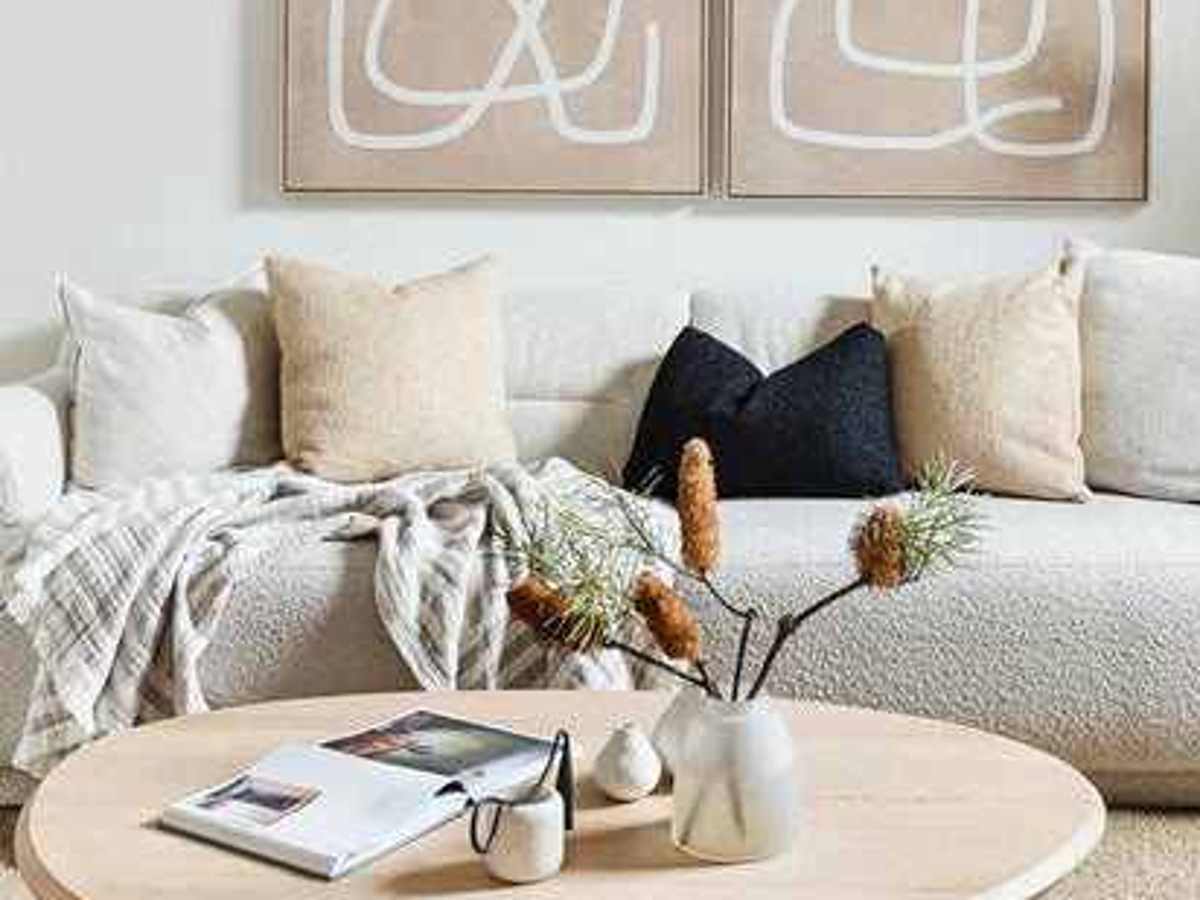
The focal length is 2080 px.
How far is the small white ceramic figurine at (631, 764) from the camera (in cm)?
225.4
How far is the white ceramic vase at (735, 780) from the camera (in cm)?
207.8
